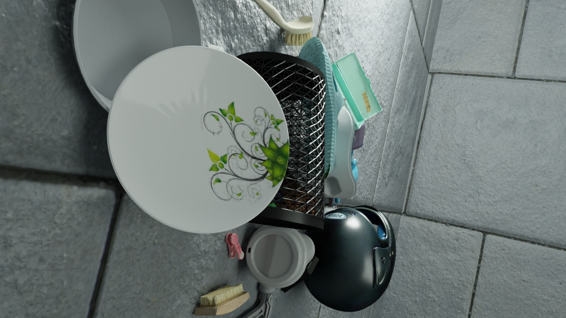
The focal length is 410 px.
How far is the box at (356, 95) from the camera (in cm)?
111.1
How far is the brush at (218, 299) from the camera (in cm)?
75.5
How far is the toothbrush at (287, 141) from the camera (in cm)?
91.0
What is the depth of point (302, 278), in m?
1.028
